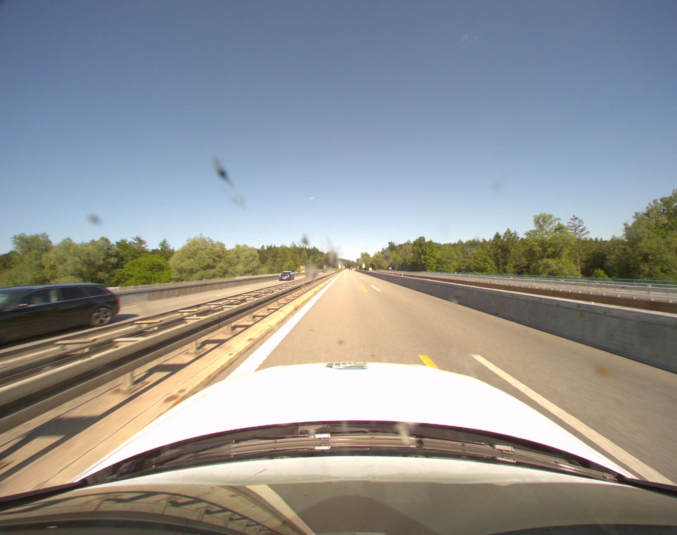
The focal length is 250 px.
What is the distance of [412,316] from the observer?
7630mm

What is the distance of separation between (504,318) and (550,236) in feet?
261

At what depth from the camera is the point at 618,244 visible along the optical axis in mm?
69286

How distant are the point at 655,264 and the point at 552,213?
80.9 feet

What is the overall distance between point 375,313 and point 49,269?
256 ft

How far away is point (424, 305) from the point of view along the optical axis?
983 centimetres

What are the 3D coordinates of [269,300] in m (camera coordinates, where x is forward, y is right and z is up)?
(7.65, -2.23, -1.02)

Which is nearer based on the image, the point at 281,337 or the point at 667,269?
the point at 281,337

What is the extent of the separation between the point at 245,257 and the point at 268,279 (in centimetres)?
2765

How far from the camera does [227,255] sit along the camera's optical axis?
6118 centimetres

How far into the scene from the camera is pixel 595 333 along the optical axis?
188 inches

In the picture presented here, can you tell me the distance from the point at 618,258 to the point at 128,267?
130m

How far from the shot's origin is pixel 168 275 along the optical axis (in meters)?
61.5

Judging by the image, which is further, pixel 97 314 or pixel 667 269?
pixel 667 269

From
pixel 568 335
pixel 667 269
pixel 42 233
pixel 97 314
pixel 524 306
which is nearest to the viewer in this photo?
pixel 568 335

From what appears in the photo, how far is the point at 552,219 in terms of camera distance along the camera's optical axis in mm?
72151

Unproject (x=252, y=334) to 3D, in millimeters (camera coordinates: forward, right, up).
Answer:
(5427, -1951, -1446)

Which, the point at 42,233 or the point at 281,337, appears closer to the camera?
the point at 281,337

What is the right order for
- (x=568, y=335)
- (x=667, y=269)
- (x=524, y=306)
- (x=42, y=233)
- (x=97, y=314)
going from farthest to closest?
(x=667, y=269)
(x=42, y=233)
(x=97, y=314)
(x=524, y=306)
(x=568, y=335)

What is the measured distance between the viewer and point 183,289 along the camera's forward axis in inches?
692

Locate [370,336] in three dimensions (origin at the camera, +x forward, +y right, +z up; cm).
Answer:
(550, 59, -151)

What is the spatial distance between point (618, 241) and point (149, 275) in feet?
401

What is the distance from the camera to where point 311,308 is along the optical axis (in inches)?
366
